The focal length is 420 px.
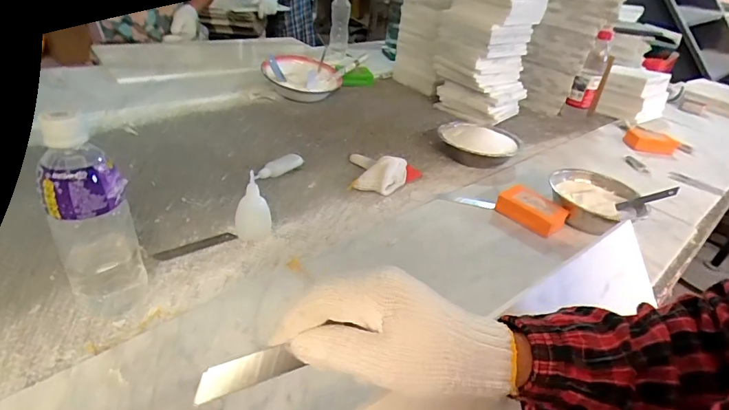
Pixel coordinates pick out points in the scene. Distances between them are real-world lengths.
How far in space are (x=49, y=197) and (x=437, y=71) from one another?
2.950 feet

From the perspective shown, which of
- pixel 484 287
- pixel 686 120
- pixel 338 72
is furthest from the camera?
pixel 686 120

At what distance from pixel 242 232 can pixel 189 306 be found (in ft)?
0.412

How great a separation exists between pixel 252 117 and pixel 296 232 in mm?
427

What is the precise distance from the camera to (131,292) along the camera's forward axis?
0.445 m

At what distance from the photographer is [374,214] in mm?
633

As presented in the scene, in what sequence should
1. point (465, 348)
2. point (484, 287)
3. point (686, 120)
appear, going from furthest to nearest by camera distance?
point (686, 120) > point (484, 287) > point (465, 348)

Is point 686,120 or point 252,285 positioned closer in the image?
point 252,285

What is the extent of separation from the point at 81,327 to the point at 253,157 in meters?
0.418

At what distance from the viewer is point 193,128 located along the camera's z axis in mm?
821

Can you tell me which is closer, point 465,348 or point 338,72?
point 465,348

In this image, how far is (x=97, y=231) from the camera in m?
0.394

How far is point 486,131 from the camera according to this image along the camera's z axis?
2.797 feet

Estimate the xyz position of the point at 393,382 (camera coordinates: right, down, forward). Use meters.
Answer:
(0.017, 0.101, 0.237)

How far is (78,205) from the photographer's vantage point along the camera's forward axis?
355mm

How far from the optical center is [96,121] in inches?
30.91

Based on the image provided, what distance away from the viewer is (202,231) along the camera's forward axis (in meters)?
0.568

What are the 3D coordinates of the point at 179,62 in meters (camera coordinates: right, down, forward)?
(-0.641, -0.496, 1.448)

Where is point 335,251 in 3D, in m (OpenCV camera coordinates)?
(-0.038, 0.061, 0.544)

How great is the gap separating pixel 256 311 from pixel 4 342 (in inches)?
9.07

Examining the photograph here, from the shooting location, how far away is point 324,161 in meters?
0.771

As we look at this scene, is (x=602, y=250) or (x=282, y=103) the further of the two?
(x=282, y=103)
